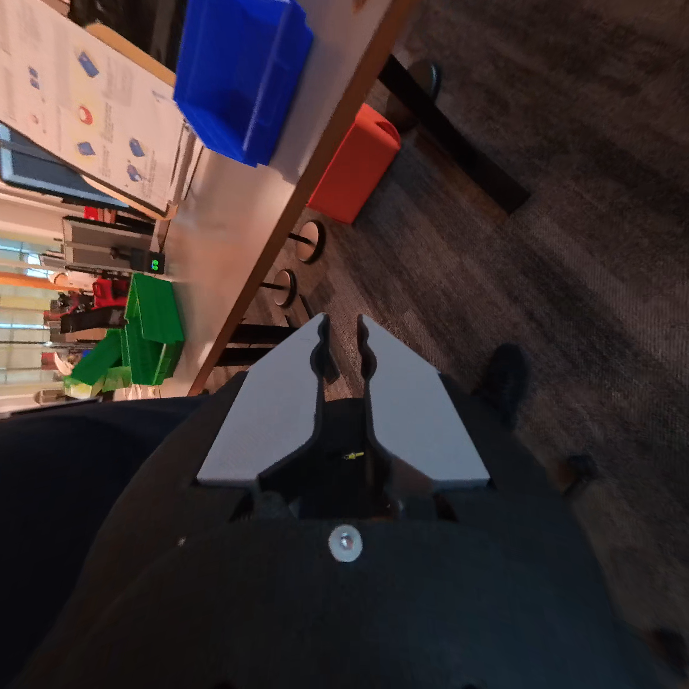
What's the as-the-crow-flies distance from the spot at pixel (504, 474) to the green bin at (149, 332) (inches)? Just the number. 36.0
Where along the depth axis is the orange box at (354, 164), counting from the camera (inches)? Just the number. 46.3
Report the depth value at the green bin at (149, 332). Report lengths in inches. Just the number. 30.8
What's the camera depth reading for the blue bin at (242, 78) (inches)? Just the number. 23.1
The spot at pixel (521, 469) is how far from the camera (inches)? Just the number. 2.6
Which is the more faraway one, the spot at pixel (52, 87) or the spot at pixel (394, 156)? spot at pixel (394, 156)
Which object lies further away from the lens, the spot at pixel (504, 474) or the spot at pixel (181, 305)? spot at pixel (181, 305)
